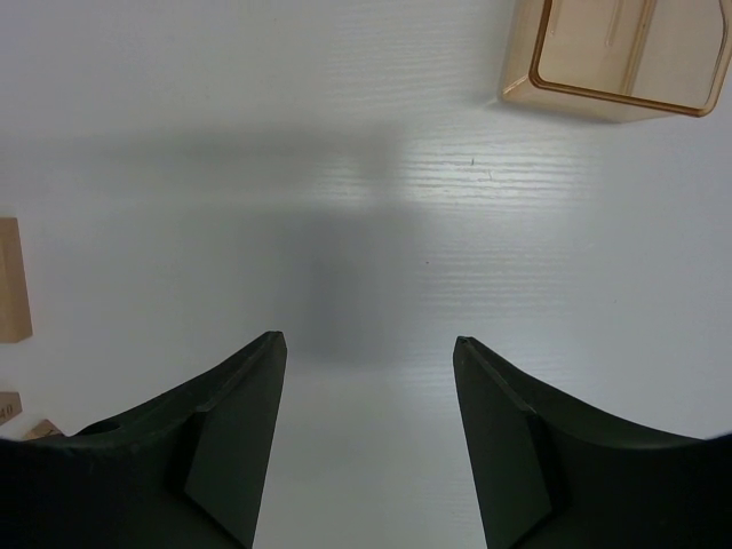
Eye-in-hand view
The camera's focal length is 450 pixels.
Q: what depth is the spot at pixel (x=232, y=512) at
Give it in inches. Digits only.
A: 3.7
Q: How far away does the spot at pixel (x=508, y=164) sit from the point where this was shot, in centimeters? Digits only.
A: 25.4
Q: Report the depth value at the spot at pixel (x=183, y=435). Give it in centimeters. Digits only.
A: 7.1
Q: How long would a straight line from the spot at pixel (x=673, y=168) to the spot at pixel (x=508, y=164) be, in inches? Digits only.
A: 3.7
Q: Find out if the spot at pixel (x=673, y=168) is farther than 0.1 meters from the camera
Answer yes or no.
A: Yes
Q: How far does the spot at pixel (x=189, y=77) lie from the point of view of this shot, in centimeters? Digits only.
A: 24.5
